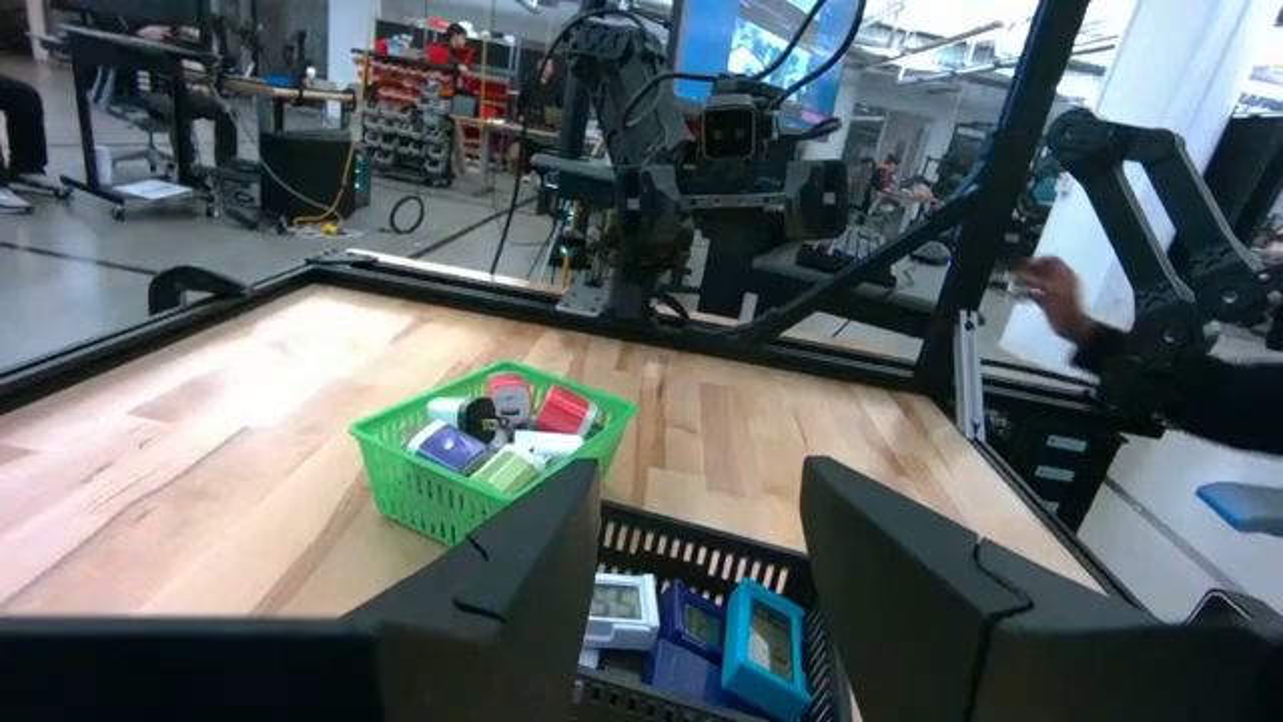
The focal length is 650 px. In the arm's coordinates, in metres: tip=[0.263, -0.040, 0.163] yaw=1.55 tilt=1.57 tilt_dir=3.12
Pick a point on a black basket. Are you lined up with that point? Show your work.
Black basket: pixel (656, 544)
Where the gripper would land if it went straight down: below the picture
Error right in the picture ≈ 0.018 m
Error up in the picture ≈ 0.182 m
Picture right, in the arm's axes = (cos(yaw), sin(yaw)) = (cos(1.55), sin(1.55)) = (0.021, 1.000)
Picture up, in the arm's axes = (-sin(yaw), cos(yaw)) = (-1.000, 0.021)
Move = error right × picture right + error up × picture up = 0.018 × (0.021, 1.000) + 0.182 × (-1.000, 0.021) = (-0.182, 0.022) m
Target = tip + move = (0.263, -0.040) + (-0.182, 0.022) = (0.081, -0.018) m
Distance to move = √((-0.182)² + 0.022²) = 0.183 m
Lined up (within 0.02 m)? 0.183 ≥ 0.02, so no
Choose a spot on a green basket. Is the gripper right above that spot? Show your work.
Green basket: pixel (430, 498)
Where the gripper would land if it went straight down: below the picture
Error right in the picture ≈ -0.102 m
Error up in the picture ≈ 0.202 m
Picture right, in the arm's axes = (cos(yaw), sin(yaw)) = (cos(1.55), sin(1.55)) = (0.021, 1.000)
Picture up, in the arm's axes = (-sin(yaw), cos(yaw)) = (-1.000, 0.021)
Move = error right × picture right + error up × picture up = -0.102 × (0.021, 1.000) + 0.202 × (-1.000, 0.021) = (-0.204, -0.098) m
Target = tip + move = (0.263, -0.040) + (-0.204, -0.098) = (0.059, -0.138) m
Distance to move = √((-0.204)² + (-0.098)²) = 0.226 m
Lined up (within 0.02 m)? 0.226 ≥ 0.02, so no
